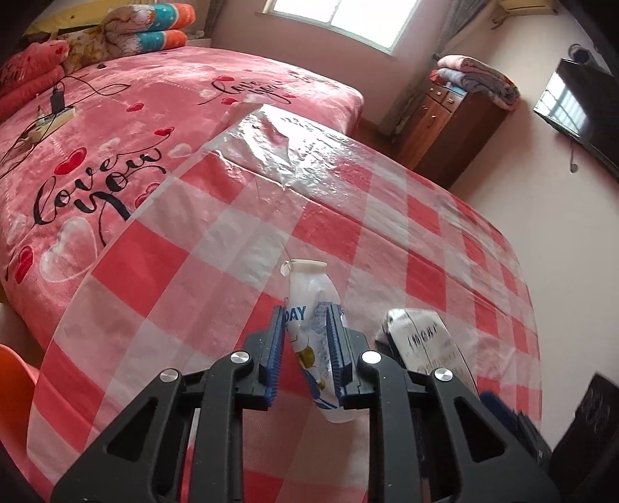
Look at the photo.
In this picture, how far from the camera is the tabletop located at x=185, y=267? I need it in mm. Its depth is about 144 millimeters.
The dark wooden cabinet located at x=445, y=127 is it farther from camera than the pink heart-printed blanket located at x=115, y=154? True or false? True
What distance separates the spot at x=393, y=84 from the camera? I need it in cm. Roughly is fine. Around 180 centimeters.
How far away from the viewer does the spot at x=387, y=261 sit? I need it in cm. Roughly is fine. I'd estimate 21 centimeters.
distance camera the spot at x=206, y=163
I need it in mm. About 204 millimeters from the camera.
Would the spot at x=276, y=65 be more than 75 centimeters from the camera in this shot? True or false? True
